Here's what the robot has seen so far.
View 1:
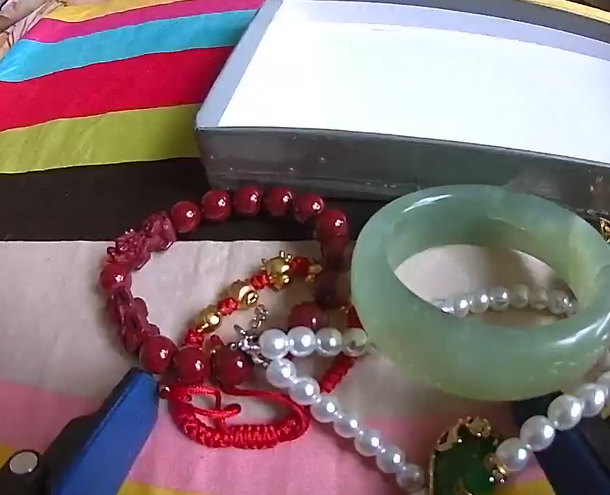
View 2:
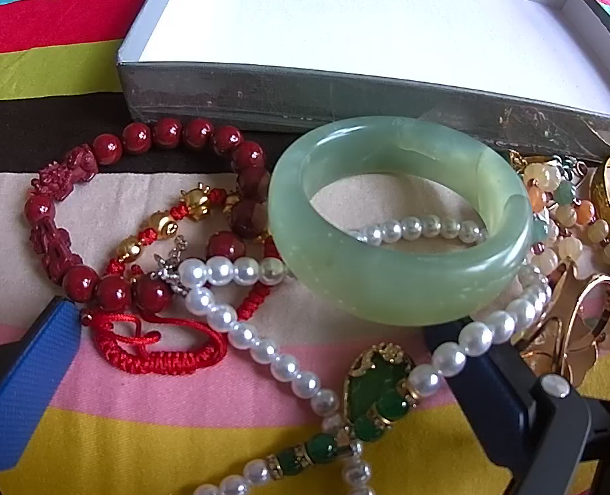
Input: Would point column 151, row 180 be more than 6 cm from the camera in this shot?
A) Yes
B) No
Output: A) Yes
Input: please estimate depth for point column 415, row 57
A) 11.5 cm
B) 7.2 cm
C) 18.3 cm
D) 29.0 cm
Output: C) 18.3 cm
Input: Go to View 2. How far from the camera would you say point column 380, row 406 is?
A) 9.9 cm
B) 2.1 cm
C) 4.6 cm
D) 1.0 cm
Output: A) 9.9 cm
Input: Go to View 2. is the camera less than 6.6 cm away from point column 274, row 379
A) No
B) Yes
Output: A) No
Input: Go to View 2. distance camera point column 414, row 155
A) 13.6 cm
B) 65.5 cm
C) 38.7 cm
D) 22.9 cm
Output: A) 13.6 cm
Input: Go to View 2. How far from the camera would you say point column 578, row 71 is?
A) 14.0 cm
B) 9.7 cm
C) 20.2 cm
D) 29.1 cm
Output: C) 20.2 cm
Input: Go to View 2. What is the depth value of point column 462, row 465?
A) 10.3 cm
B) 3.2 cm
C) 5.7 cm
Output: A) 10.3 cm
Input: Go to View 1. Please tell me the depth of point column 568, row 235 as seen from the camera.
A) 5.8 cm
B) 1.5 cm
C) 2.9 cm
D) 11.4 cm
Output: D) 11.4 cm
